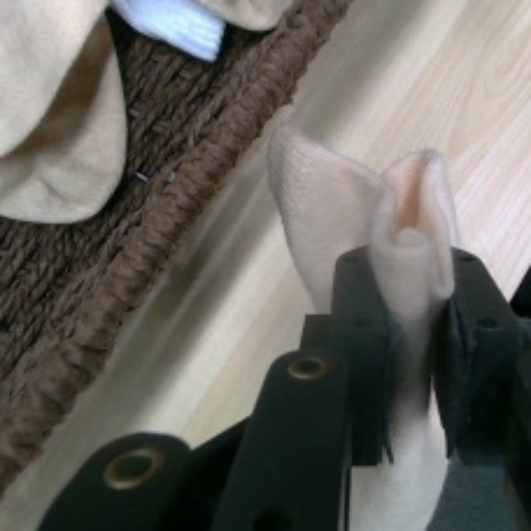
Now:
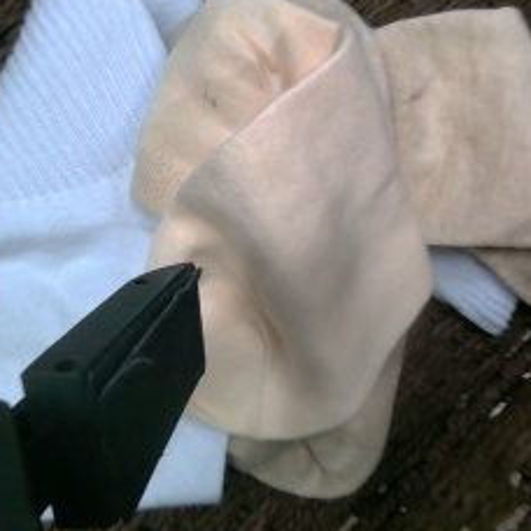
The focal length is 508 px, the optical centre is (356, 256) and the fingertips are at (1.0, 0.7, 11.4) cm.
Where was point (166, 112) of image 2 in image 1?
out of view
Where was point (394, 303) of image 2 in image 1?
[55, 12]
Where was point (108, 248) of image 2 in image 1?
out of view
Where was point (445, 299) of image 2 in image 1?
[151, 31]
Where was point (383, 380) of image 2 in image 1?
[106, 115]
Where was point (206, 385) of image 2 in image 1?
out of view
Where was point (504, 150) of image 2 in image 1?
out of view
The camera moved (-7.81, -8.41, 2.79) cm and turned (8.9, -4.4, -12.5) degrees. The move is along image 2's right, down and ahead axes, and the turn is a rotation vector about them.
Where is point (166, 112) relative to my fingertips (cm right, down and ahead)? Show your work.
Same point in image 1: out of view, so can't triangulate
Estimated depth ≈ 14.1 cm
Right of the camera = (x - centre x) · depth / focal length = (166 - 356) · 14.1 / 508 = -5.3 cm
Down from the camera = (y - centre y) · depth / focal length = (112 - 256) · 14.1 / 508 = -4.0 cm
From the fingertips = (right, down, depth) - fingertips = (-5.3, -4.0, 14.1) - (1.0, 0.7, 11.4) = (-6.3, -4.7, 2.7) cm
Would the fingertips close on that exact spot? no
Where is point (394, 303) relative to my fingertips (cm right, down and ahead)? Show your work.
Same point in image 1: (55, 12)
Lens distortion: small
Without the rotation = (55, 12) rotated by (-8.9, 4.4, 12.5) degrees = (168, 61)
Parallax in y = 61 - 303 = -242 px
Pixels from centre = 61 - 256 = -195 px
Depth = (focal length · move down - pixels from centre · move ahead) / parallax = (508 · (-8.41) - (-195) · 2.79) / (-242) = (-4272.28 - (-544.05)) / (-242) = -3728.23 / (-242) = 15.4 cm
Right of the camera = (x - centre x) · depth / focal length = (394 - 356) · 15.4 / 508 = 1.2 cm
Down from the camera = (y - centre y) · depth / focal length = (303 - 256) · 15.4 / 508 = 1.4 cm
From the fingertips = (right, down, depth) - fingertips = (1.2, 1.4, 15.4) - (1.0, 0.7, 11.4) = (0.2, 0.7, 4.0) cm
Would the fingertips close on that exact spot? no
